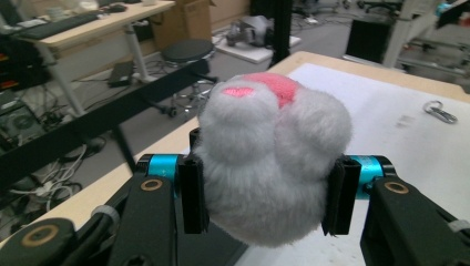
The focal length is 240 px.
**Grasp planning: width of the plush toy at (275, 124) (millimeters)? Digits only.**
44

